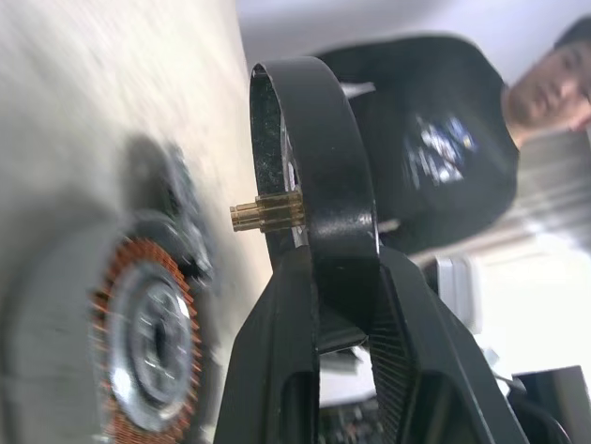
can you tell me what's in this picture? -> a black gripper is holding a dark round part with a brass-coloured gear sticking out, near a metal piece with a ring of copper windings, while a person in a dark top is in the background.
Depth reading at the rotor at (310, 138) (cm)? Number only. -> 7.7
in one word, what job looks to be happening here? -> assembly
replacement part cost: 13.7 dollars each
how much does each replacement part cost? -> each replacement part costs 13.7 dollars.
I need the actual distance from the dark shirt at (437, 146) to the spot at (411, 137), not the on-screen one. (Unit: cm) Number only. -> 6.6
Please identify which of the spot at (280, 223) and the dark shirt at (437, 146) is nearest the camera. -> spot at (280, 223)
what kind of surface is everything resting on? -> a pale, light-coloured tabletop
